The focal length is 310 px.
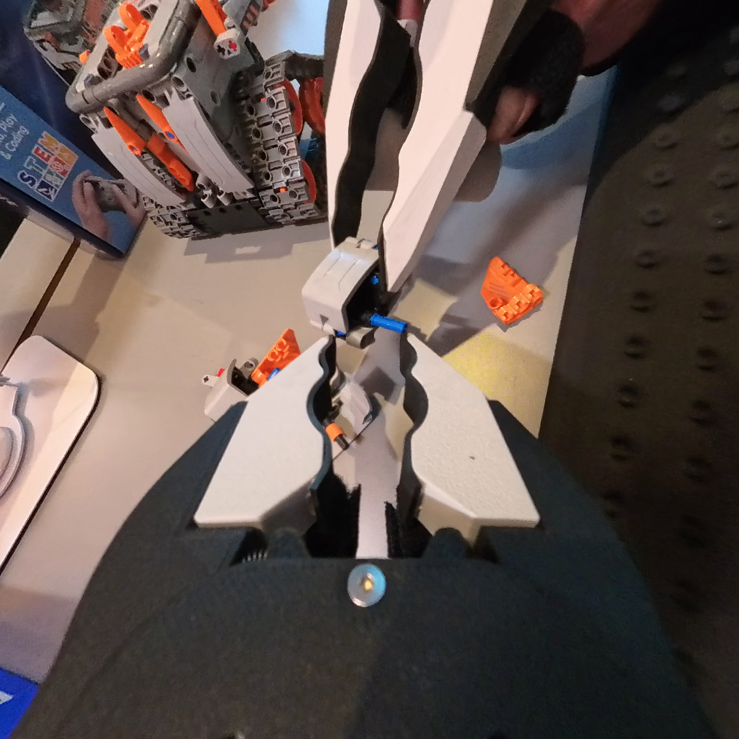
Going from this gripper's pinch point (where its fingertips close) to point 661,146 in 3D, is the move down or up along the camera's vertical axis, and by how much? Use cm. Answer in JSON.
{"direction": "up", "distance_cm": 9.4}

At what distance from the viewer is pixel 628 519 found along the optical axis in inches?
4.60

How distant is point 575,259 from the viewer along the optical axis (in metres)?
0.163

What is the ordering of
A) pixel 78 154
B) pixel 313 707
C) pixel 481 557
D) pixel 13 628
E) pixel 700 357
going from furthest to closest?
pixel 78 154 > pixel 13 628 > pixel 700 357 > pixel 481 557 > pixel 313 707

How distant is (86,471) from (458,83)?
34.6 centimetres

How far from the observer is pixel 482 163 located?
131 mm

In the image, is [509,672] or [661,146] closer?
[509,672]

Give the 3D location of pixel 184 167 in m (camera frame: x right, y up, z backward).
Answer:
(-0.132, 0.145, -0.222)

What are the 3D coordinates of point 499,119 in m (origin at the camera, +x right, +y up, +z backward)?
(0.046, 0.088, -0.109)

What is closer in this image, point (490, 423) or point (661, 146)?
point (490, 423)

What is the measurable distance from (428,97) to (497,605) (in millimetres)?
138

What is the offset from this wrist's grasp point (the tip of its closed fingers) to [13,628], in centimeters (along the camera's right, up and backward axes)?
(-26.3, -20.7, -7.7)

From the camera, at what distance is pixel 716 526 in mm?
109

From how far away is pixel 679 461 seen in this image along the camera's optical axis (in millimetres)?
117

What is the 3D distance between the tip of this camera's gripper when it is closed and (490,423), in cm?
8.0

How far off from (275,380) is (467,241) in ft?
0.518

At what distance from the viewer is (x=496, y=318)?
176 millimetres

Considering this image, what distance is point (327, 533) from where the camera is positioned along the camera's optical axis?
0.173m

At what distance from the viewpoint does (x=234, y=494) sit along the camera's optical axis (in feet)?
0.220

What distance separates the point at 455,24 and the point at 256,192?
0.166 metres

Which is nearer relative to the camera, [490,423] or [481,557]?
[481,557]

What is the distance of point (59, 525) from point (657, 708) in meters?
0.356

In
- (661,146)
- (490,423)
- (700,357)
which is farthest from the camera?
(661,146)

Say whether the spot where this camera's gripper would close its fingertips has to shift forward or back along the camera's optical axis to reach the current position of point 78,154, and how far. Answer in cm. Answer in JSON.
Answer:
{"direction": "forward", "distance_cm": 12.1}

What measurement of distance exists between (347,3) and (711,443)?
0.220 meters

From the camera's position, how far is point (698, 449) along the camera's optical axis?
11.6 cm

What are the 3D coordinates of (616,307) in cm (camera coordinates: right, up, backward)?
(11.1, 2.8, -13.9)
